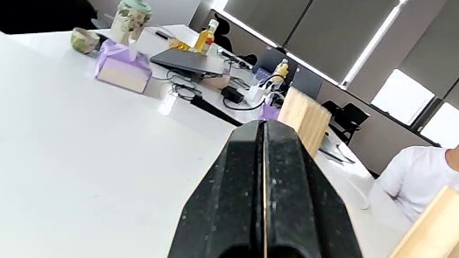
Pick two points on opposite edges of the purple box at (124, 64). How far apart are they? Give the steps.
Physical span ≈ 8.6 cm
Opposite edges: (117, 86), (130, 49)
Span in pixels = sqrt((130 - 117)^2 + (86 - 49)^2) = 39 px
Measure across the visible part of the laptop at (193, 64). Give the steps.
Physical span ≈ 24.0 cm
Opposite edges: (152, 56), (222, 70)
Span in pixels = sqrt((222 - 152)^2 + (70 - 56)^2) = 71 px
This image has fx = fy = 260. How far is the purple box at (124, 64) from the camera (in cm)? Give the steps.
Distance from the camera = focal length * physical span / span in pixels = 260 * 8.6 / 39 = 57.3 cm
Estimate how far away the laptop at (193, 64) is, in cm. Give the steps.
Distance from the camera = focal length * physical span / span in pixels = 260 * 24.0 / 71 = 87.9 cm
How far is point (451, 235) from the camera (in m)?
0.205
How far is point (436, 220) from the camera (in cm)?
21.8
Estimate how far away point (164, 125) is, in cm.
53.9
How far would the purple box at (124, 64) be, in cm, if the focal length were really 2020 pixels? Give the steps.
Distance from the camera = focal length * physical span / span in pixels = 2020 * 8.6 / 39 = 445.4 cm
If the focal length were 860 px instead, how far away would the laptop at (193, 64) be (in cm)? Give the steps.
Distance from the camera = focal length * physical span / span in pixels = 860 * 24.0 / 71 = 290.7 cm
